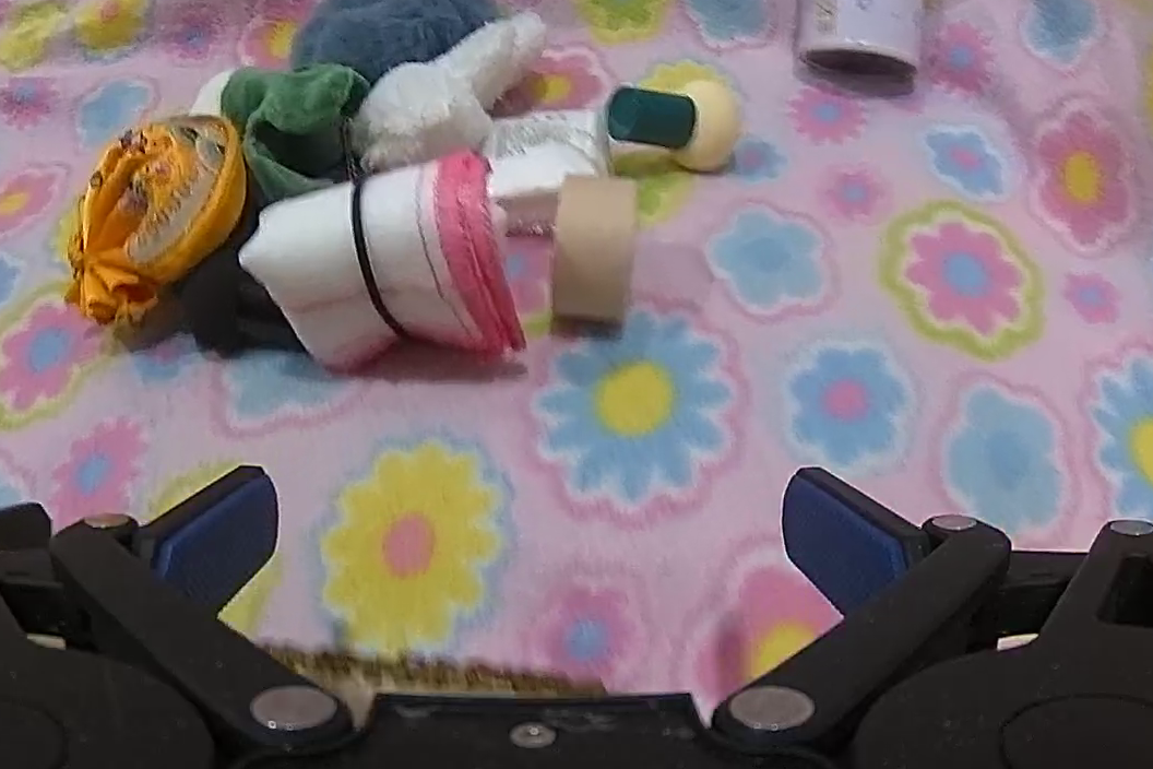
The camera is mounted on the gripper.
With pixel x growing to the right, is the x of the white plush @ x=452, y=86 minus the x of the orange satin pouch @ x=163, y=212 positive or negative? positive
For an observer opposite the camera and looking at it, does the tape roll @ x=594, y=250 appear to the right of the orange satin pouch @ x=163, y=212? no
